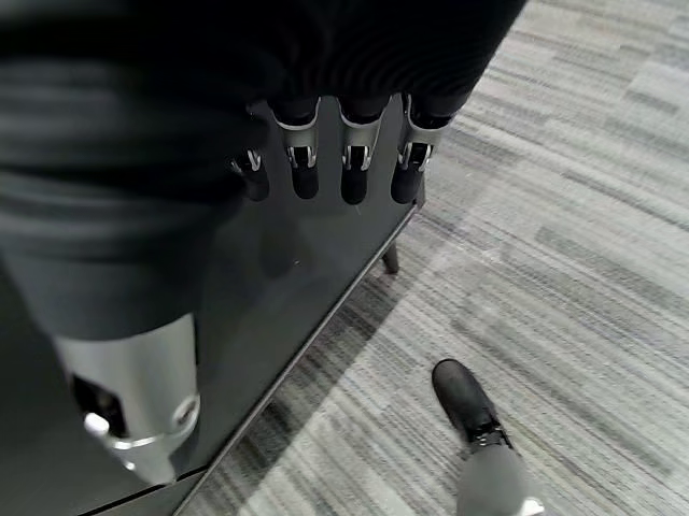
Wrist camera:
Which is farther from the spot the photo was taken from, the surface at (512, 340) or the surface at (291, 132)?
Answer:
the surface at (512, 340)
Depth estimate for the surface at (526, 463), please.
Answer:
48.1 centimetres
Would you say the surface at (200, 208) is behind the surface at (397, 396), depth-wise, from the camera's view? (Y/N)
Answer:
N
